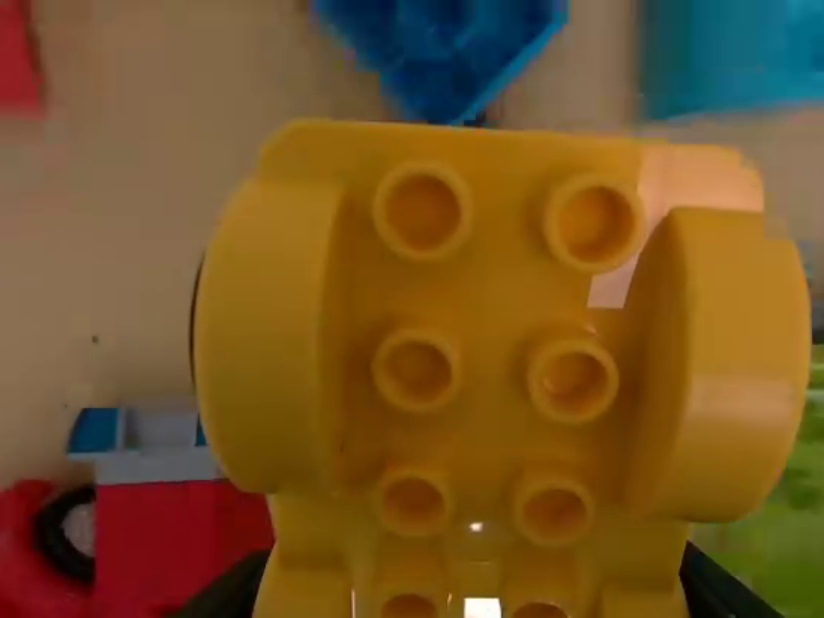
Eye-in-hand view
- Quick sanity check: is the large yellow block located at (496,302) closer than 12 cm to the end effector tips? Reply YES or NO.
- YES.
